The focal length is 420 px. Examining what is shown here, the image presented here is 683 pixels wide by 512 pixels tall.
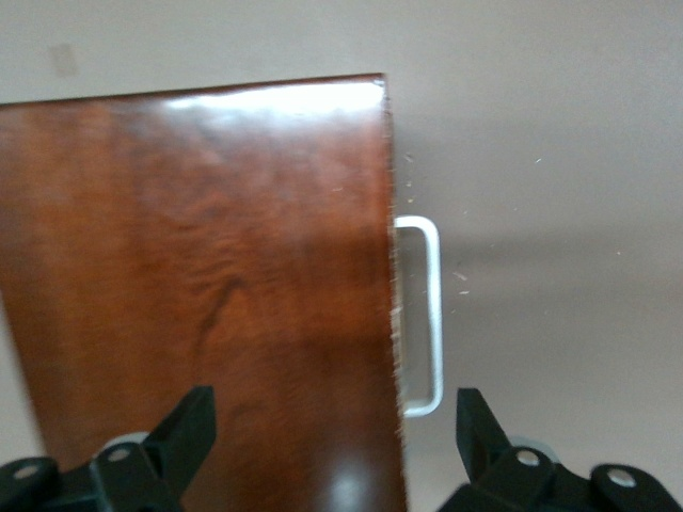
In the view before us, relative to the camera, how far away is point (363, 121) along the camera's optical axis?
0.238 meters

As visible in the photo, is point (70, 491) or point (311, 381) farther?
point (311, 381)

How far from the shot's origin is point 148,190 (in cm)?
24.8

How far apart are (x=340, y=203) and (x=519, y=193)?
11.06 inches

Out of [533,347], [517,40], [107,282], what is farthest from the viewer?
[533,347]

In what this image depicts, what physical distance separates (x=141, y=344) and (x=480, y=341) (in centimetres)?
37.1

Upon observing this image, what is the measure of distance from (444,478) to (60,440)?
1.445ft

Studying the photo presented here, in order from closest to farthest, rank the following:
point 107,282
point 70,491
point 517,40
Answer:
point 70,491
point 107,282
point 517,40

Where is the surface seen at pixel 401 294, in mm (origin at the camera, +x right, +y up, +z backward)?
(66, -40, -479)

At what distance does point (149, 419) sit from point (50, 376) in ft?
0.237

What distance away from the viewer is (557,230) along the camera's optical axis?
18.05 inches

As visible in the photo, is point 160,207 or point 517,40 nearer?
point 160,207

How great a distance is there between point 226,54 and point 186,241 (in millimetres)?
262

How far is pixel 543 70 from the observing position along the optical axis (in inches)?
16.51

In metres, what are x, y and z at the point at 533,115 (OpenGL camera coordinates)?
(0.197, 0.152, -0.430)

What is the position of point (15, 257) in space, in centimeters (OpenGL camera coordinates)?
(-20.8, 0.2, -25.9)

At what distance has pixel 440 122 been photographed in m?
0.433

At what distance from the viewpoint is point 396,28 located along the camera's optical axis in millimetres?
413

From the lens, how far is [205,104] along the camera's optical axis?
237 mm

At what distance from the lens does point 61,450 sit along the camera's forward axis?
0.293m

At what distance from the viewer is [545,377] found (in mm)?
501

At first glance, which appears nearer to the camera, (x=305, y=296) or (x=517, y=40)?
(x=305, y=296)

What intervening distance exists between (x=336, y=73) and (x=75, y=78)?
10.81 inches
